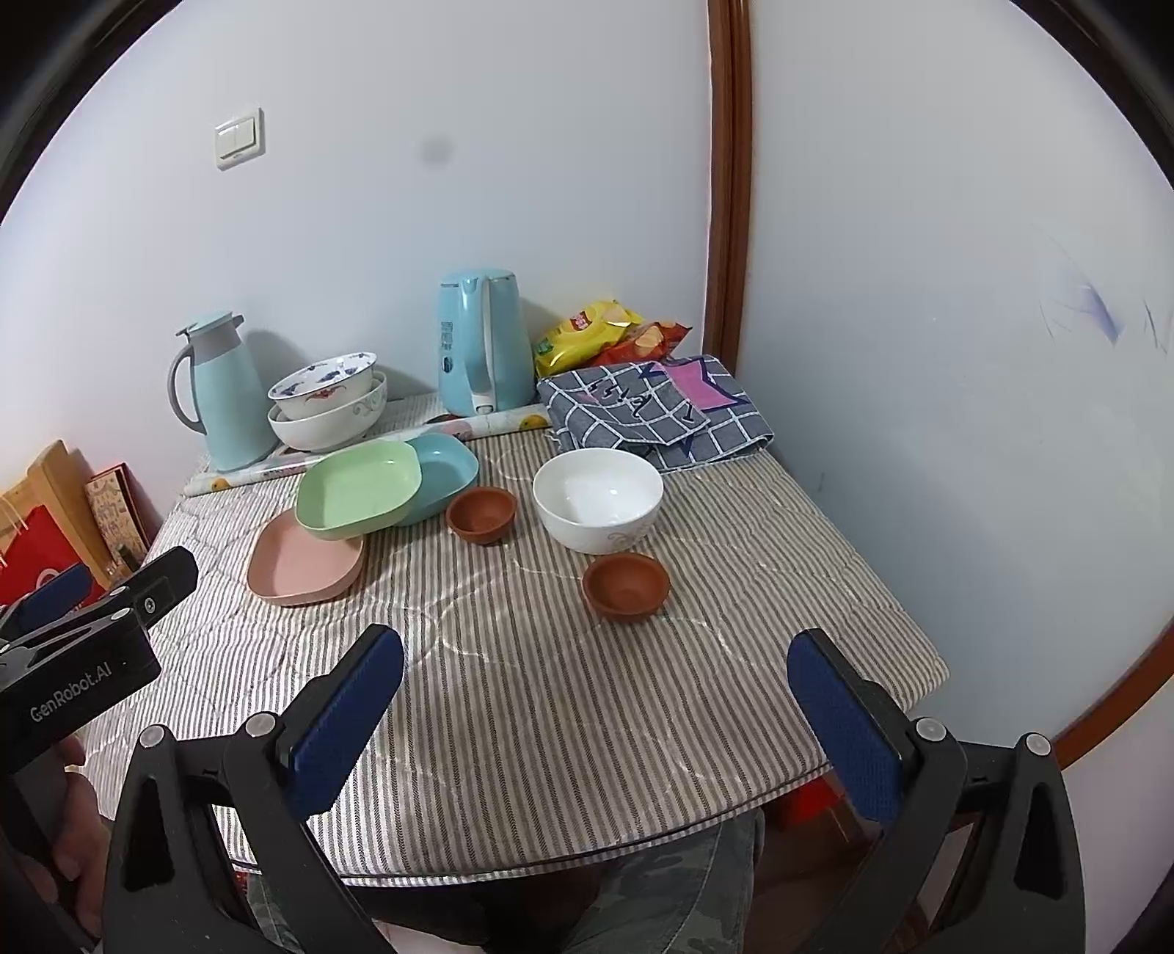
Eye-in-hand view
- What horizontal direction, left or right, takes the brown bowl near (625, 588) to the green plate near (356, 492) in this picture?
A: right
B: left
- B
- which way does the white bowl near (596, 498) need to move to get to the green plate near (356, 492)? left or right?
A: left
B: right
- A
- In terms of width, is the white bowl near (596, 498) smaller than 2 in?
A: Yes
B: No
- B
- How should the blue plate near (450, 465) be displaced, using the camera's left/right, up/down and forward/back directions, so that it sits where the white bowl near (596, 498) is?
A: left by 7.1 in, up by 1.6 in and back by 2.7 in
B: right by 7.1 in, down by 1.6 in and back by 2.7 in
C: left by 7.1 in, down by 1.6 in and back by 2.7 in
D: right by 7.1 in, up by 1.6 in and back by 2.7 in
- B
